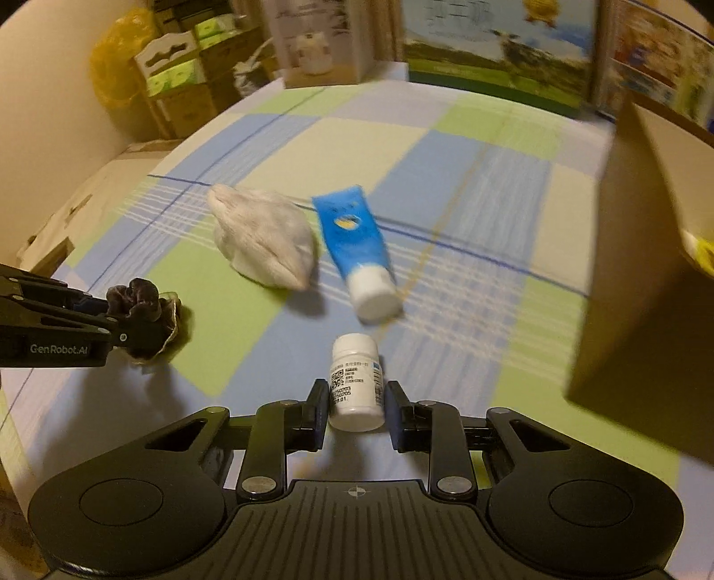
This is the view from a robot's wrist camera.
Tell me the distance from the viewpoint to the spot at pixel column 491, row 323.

approximately 197 millimeters

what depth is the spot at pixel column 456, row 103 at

approximately 381 millimeters

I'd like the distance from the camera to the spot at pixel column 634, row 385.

approximately 116 millimeters

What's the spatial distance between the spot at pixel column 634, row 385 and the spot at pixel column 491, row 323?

approximately 99 millimeters

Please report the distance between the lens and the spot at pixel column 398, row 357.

approximately 193 millimeters

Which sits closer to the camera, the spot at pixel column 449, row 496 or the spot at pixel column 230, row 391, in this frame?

the spot at pixel column 449, row 496

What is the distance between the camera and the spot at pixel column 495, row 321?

approximately 198 millimeters

